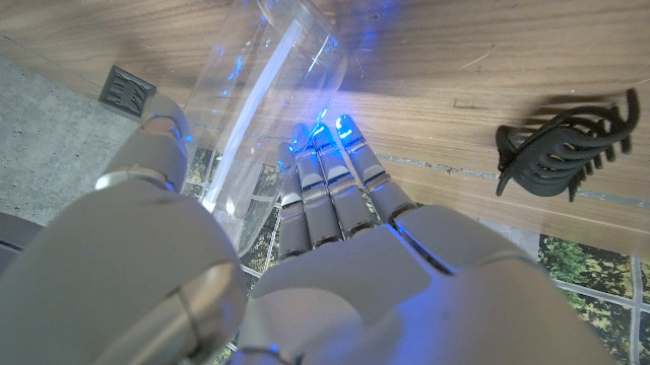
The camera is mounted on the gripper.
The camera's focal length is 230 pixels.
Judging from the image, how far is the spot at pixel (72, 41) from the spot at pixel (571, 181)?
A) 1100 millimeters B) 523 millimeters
B
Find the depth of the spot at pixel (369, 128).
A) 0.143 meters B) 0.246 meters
B
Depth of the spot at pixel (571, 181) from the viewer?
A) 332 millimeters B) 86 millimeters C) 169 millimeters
C
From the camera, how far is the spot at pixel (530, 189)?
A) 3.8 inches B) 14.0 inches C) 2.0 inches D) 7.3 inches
D
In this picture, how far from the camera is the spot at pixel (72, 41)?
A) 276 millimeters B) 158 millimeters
A
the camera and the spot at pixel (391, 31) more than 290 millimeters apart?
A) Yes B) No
B
